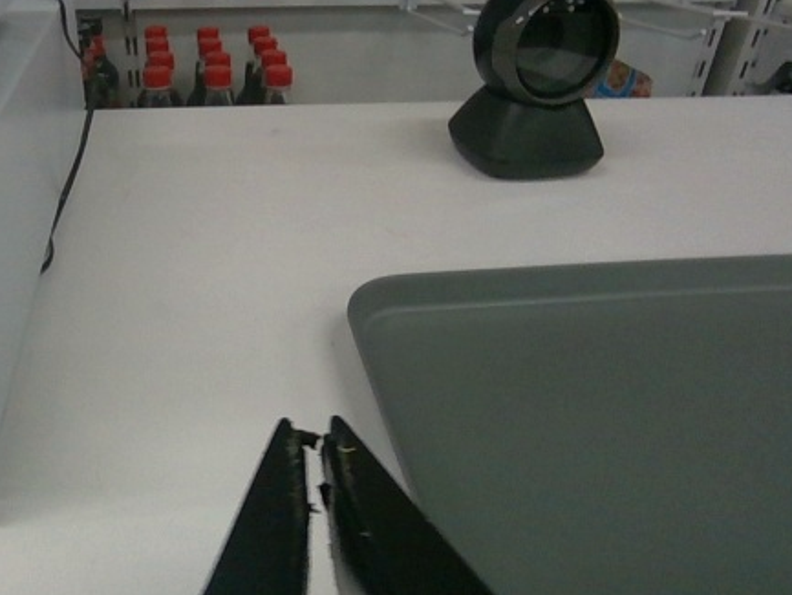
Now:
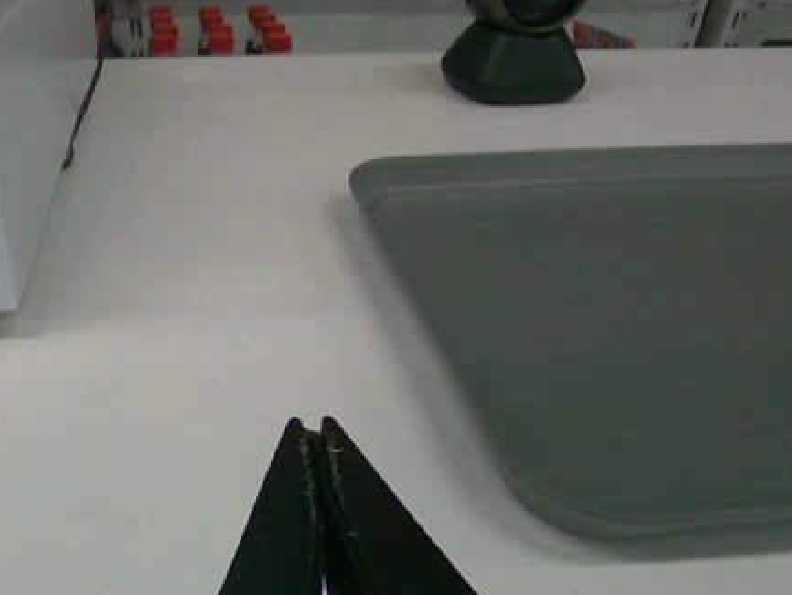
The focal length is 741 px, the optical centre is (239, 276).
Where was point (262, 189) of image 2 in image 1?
[255, 299]
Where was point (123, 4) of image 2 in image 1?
[118, 22]
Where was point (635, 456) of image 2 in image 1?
out of view
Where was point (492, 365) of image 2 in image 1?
[504, 574]
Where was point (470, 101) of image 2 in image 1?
[480, 174]
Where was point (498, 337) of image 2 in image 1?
[510, 531]
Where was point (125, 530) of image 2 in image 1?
out of view
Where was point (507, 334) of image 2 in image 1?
[520, 526]
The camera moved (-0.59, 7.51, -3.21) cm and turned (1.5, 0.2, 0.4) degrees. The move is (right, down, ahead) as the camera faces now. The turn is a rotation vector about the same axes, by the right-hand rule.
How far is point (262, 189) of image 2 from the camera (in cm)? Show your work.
Match in image 1: (255, 299)
Lens distortion: small
Without the rotation = (255, 299) rotated by (-1.5, -0.2, -0.4) degrees = (253, 318)
Parallax in y = 318 - 189 = 129 px
Pixels from centre = 318 - 276 = 42 px
Depth = (focal length × move down - pixels from centre × move ahead) / parallax = (741 × 7.51 - 42 × (-3.21)) / 129 = (5564.91 - (-134.82)) / 129 = 5699.73 / 129 = 44.2 cm
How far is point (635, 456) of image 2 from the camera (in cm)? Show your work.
Match in image 1: out of view, so can't triangulate
Depth by eye ≈ 24.0 cm
